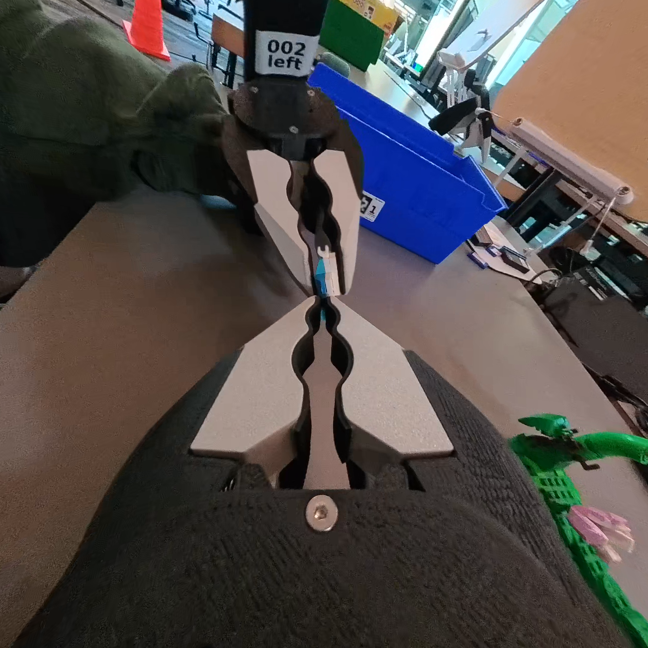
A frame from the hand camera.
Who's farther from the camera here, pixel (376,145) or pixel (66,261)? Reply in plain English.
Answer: I'd go with pixel (376,145).
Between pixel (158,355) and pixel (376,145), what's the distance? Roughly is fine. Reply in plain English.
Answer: I get 28 cm.
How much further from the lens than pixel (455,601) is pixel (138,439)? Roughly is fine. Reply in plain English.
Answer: About 9 cm further away.
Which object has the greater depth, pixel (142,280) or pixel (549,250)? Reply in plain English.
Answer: pixel (549,250)
